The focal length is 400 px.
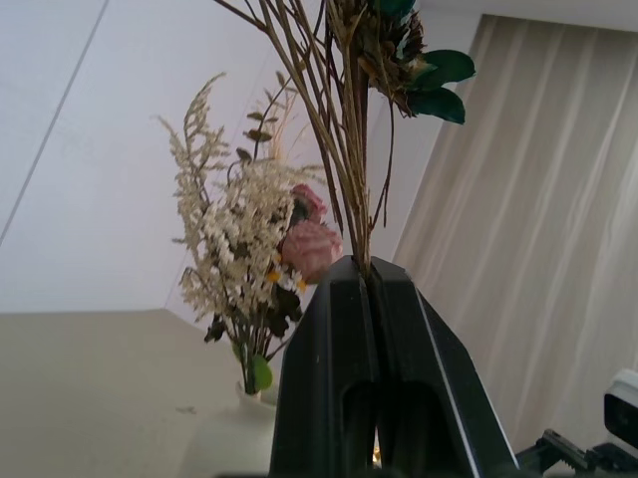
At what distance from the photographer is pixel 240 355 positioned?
26.3 centimetres

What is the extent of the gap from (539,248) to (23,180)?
1181mm

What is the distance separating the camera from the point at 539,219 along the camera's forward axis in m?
1.119

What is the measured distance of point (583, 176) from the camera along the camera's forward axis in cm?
110.4

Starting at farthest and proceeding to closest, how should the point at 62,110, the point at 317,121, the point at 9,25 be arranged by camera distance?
the point at 62,110
the point at 9,25
the point at 317,121

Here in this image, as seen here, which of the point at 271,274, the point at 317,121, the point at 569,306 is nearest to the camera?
the point at 317,121

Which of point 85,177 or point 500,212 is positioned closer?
point 85,177

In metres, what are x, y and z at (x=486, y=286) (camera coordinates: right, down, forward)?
(0.479, 0.126, 1.123)

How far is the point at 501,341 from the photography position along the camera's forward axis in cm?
107.7

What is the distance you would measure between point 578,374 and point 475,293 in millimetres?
320

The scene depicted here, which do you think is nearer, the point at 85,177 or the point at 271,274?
the point at 271,274

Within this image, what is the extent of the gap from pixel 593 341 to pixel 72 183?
1.217 metres

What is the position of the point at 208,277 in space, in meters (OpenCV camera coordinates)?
(-0.071, 0.022, 0.251)

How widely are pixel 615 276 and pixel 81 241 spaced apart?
1.239 meters

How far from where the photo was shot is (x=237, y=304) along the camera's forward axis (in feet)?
0.816

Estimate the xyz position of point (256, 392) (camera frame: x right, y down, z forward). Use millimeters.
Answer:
(-43, 103, 267)

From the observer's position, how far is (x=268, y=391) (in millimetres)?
272

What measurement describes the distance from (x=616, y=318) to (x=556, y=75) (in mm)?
743

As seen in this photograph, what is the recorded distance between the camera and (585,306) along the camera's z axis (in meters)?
1.031

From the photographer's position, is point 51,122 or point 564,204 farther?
point 564,204

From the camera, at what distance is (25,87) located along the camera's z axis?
0.502 m

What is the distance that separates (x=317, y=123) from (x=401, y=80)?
0.105 feet

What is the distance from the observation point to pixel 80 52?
1.810 feet
